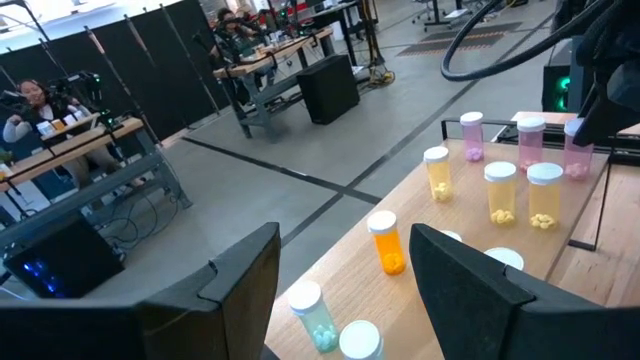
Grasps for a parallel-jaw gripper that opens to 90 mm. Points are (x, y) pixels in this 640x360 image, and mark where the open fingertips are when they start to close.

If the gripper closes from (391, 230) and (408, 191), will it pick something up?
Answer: No

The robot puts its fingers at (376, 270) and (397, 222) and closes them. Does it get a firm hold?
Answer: Yes

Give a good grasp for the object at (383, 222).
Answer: [[363, 250], [413, 238]]

